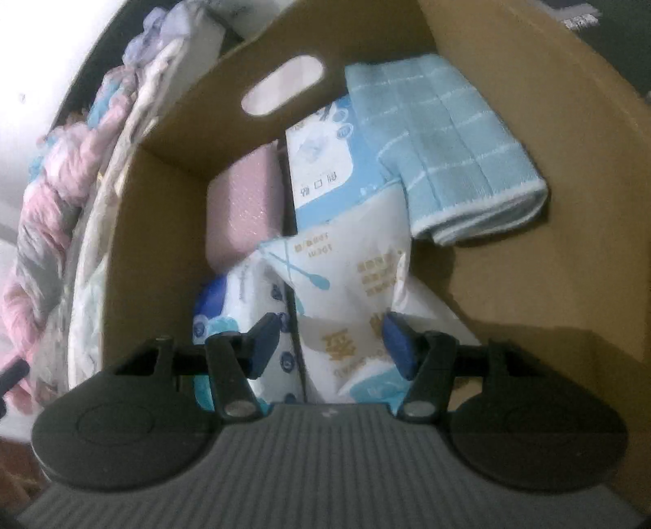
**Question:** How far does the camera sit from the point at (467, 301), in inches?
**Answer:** 6.8 in.

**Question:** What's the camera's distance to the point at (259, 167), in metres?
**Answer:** 0.254 m.

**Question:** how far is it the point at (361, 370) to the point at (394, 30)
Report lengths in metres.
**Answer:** 0.251 m.

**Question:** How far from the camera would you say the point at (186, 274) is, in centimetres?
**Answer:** 22.7 cm.

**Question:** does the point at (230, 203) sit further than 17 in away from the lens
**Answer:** No.

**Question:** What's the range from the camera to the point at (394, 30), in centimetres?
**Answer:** 19.8 cm.

